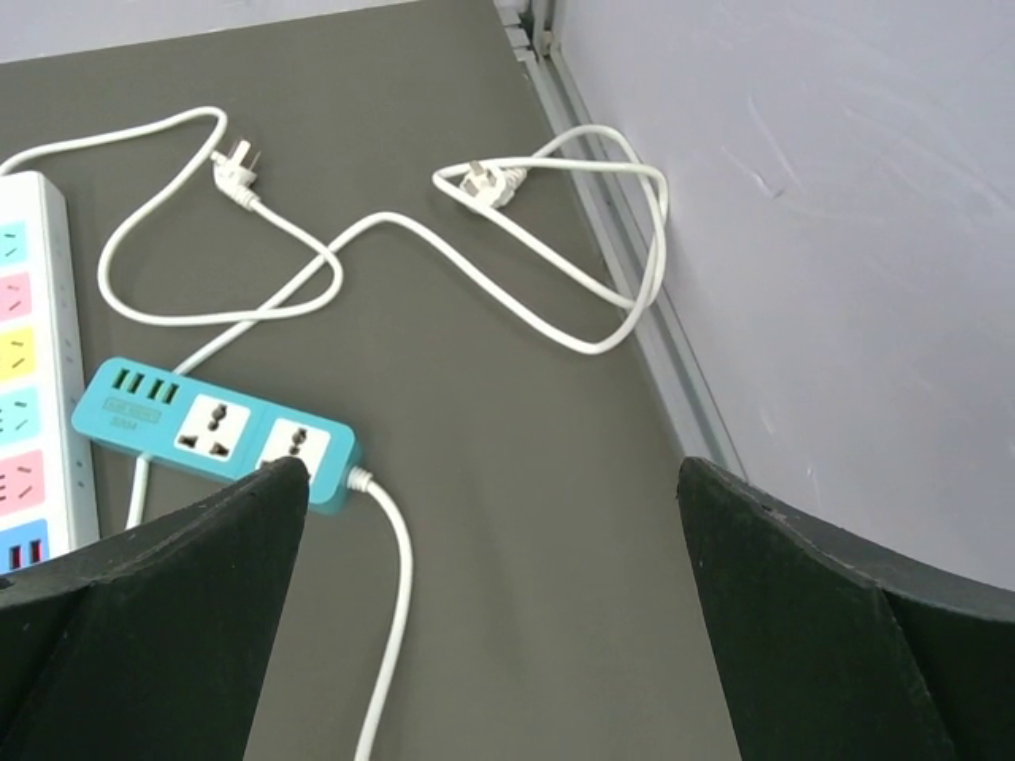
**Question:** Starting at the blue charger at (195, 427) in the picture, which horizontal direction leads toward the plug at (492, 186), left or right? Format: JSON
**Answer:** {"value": "right"}

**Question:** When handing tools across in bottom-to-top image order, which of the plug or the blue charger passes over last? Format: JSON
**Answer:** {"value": "the plug"}

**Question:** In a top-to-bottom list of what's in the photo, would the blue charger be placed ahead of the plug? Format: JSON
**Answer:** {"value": "no"}

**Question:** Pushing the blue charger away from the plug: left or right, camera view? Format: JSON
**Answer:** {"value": "left"}

